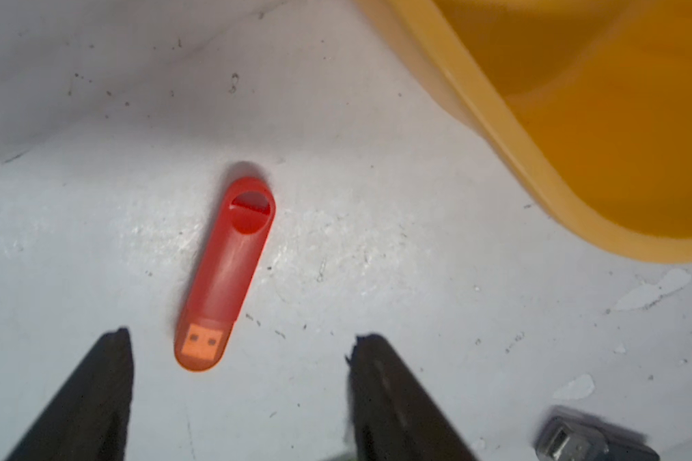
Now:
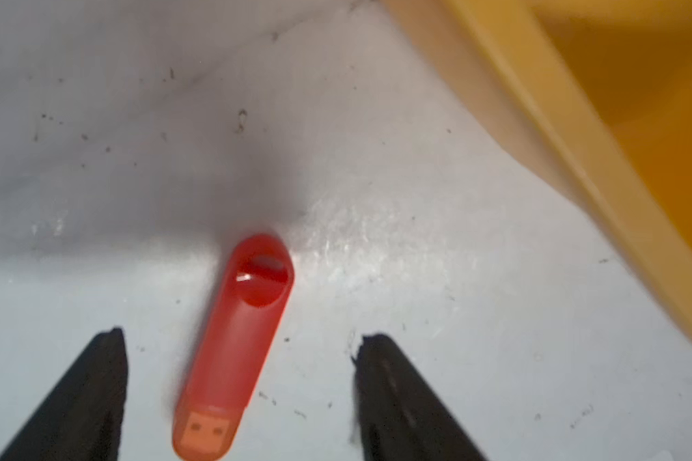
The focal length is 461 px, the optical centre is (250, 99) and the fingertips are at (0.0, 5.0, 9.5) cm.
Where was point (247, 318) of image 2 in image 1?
[237, 244]
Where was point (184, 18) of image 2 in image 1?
out of view
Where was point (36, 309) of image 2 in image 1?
[65, 237]
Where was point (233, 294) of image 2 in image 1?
[225, 224]
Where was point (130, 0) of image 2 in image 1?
out of view
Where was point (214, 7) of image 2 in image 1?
out of view
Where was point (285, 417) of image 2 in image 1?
[268, 336]
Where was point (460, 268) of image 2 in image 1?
[410, 209]
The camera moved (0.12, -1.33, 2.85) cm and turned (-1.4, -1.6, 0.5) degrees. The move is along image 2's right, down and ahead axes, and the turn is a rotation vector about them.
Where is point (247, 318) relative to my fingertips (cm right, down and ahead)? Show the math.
Same point in image 1: (237, 244)
Lens distortion: small
With the camera's turn undone = (237, 244) rotated by (1.4, 1.6, -0.5) degrees = (251, 232)
Parallax in y = 232 - 318 = -86 px
Pixels from centre = 232 - 99 = 133 px
Depth = (focal length * move down - pixels from centre * move ahead) / parallax = (461 * (-1.33) - 133 * 2.85) / (-86) = (-613.13 - 379.05) / (-86) = -992.18 / (-86) = 11.5 cm
Right of the camera ≈ -0.1 cm
Down from the camera ≈ 5.1 cm
Offset = (right, down, depth) - fingertips = (-0.1, 5.1, 11.5) - (0.0, 5.0, 9.5) = (-0.1, 0.1, 2.0) cm
If I closed now, would that point be between the fingertips? no
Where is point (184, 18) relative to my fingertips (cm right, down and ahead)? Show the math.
Same point in image 1: out of view, so can't triangulate
Depth ≈ 10.6 cm
Right of the camera ≈ -1.5 cm
Down from the camera ≈ -1.7 cm
Offset = (right, down, depth) - fingertips = (-1.5, -1.7, 10.6) - (0.0, 5.0, 9.5) = (-1.5, -6.7, 1.1) cm
If I closed now, would that point be between the fingertips? no
